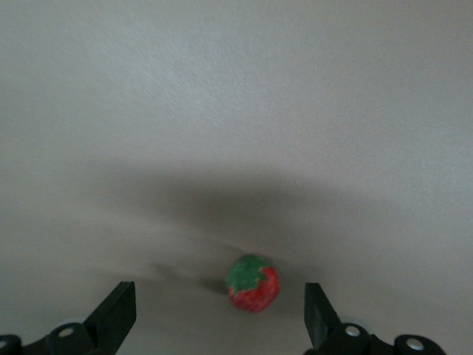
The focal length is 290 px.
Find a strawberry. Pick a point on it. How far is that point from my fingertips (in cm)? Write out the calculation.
Where the fingertips would meet: at (220, 289), depth ≈ 16.4 cm
Strawberry: at (252, 280), depth ≈ 17.6 cm
Ahead = object depth − fingertip depth = 17.6 − 16.4 = 1.2 cm
Right of the fingertips ≈ 1.9 cm
Down from the fingertips ≈ -0.1 cm
Straight-line distance = √(ahead² + right² + down²) = √(1.2² + 1.9² + (-0.1)²) = 2.2 cm
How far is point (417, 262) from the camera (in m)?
0.201
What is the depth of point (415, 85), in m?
0.182
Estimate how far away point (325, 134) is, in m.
0.183
